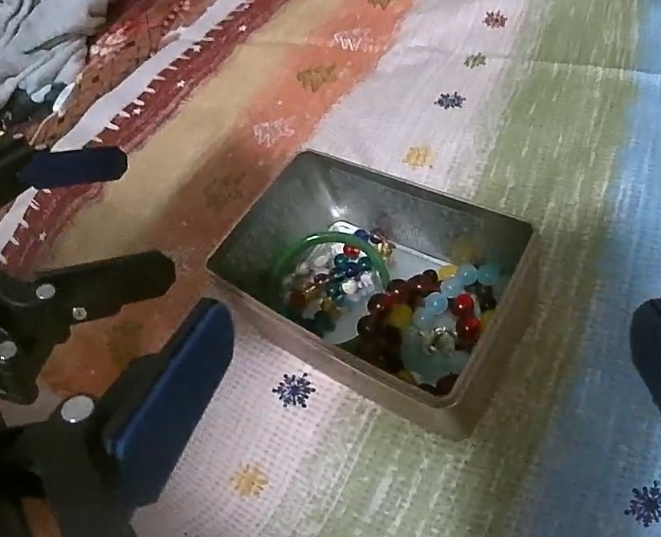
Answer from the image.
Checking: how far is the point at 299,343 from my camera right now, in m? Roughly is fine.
0.24 m
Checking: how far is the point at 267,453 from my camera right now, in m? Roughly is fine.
0.26 m
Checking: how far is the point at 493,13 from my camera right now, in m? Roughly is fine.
0.39 m
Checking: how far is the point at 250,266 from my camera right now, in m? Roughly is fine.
0.28 m
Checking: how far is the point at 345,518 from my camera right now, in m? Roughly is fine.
0.23 m
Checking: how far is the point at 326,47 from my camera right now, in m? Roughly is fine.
0.45 m
